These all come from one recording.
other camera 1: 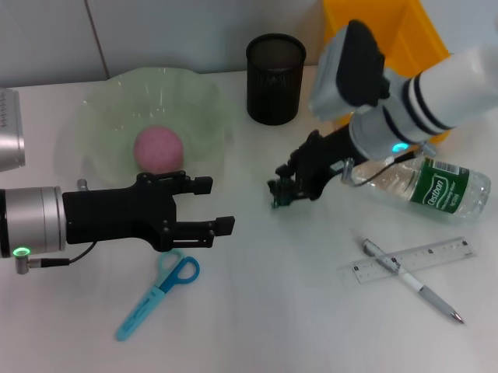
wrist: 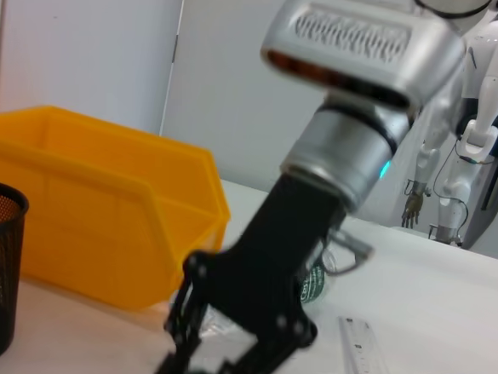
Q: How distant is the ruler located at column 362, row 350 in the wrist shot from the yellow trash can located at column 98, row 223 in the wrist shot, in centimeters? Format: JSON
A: {"estimate_cm": 25.2}
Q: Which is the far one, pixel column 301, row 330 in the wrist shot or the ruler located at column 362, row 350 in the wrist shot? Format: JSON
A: {"estimate": "ruler located at column 362, row 350 in the wrist shot"}
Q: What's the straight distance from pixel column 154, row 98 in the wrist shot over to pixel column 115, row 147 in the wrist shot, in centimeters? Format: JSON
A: {"estimate_cm": 32.1}
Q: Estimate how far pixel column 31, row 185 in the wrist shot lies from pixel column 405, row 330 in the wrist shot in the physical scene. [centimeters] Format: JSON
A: {"estimate_cm": 36.9}
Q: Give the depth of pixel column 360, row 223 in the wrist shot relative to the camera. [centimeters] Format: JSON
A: {"estimate_cm": 79.1}
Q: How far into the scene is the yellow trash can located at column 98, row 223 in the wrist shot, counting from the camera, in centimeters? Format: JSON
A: {"estimate_cm": 41.2}
